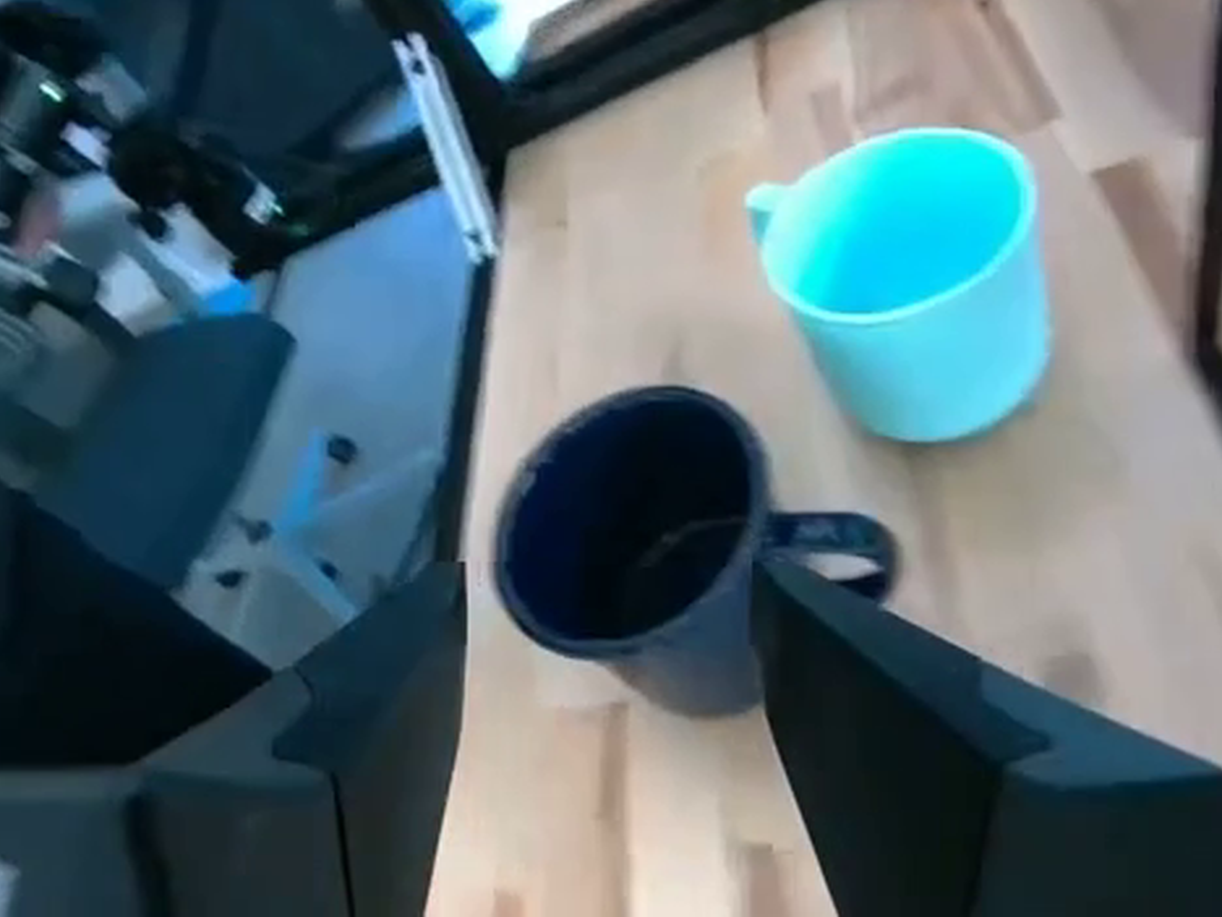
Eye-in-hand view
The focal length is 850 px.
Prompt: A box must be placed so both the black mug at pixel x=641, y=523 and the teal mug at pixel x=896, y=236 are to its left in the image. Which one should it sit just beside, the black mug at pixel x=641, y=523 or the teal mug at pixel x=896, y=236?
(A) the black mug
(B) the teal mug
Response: B

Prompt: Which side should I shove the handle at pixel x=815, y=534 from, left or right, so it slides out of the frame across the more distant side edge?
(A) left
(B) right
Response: B

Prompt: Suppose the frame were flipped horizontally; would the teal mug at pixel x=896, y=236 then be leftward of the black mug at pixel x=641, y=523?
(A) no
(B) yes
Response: B

